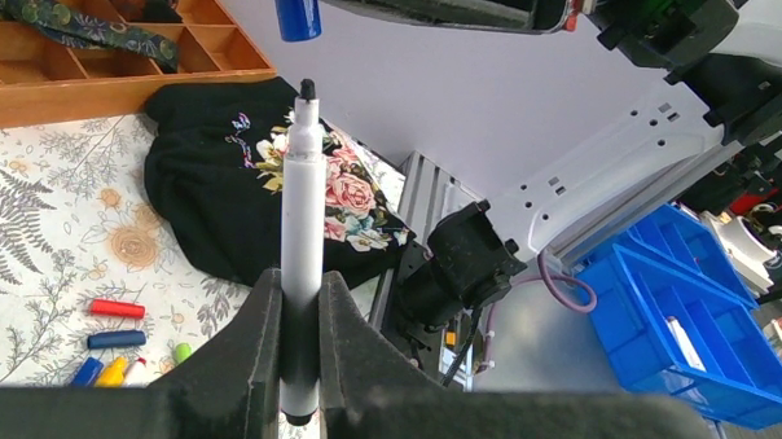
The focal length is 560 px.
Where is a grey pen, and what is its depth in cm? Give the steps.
Pixel: (301, 215)
Endpoints: (295, 424), (307, 80)
Size in the image = sqrt((307 - 295)^2 + (424 - 80)^2) = 344 px
True size: about 7.7 cm
Depth = focal length * true size / size in the image = 560 * 7.7 / 344 = 12.5 cm
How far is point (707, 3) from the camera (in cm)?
23.9
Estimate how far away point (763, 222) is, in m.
1.280
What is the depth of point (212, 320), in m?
0.484
